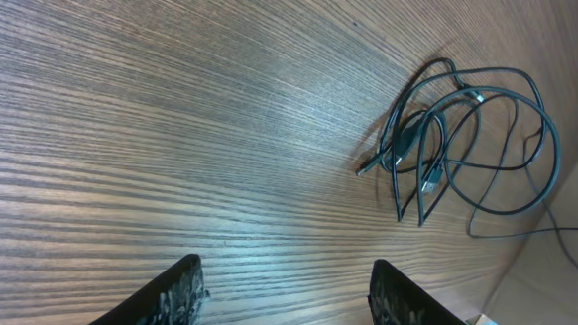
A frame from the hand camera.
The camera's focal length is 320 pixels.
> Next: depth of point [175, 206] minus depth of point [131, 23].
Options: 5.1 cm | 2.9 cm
5.1 cm
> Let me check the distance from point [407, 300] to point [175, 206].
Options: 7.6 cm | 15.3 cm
15.3 cm
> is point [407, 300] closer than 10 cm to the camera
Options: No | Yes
Yes
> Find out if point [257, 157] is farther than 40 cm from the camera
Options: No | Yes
No
